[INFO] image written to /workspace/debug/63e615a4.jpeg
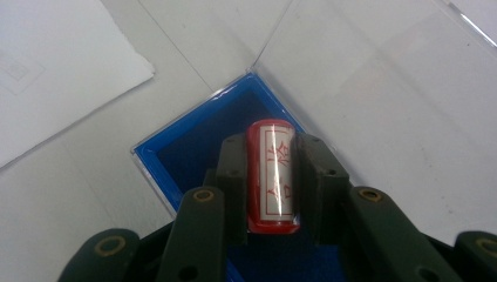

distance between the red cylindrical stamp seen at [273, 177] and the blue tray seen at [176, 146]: 7 cm
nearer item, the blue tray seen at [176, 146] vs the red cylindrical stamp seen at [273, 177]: the red cylindrical stamp
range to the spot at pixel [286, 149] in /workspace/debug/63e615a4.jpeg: 9 cm
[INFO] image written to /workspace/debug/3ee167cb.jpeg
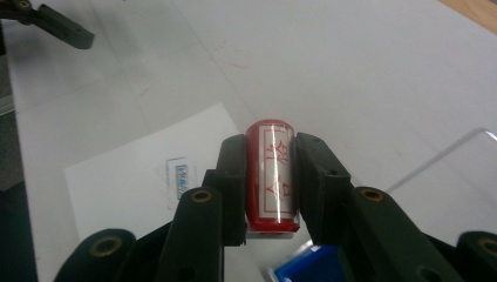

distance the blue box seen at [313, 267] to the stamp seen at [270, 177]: 11 cm
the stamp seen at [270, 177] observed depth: 9 cm
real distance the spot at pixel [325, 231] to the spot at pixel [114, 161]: 20 cm
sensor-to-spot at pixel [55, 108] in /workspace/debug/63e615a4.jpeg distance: 15 cm
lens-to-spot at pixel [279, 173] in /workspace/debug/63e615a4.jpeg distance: 9 cm
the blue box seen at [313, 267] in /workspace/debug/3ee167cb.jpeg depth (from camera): 16 cm
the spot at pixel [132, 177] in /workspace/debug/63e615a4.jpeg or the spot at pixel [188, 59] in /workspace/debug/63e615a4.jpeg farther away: the spot at pixel [188, 59] in /workspace/debug/63e615a4.jpeg
